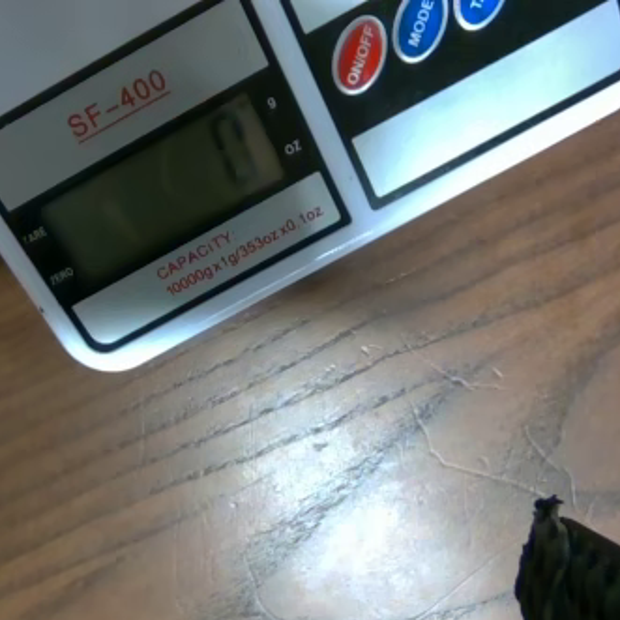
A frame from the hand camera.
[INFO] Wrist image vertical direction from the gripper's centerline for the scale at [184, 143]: up
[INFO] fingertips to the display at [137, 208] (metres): 0.022 left, 0.038 up and 0.064 forward
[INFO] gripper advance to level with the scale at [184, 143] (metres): 0.066
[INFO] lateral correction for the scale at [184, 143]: left
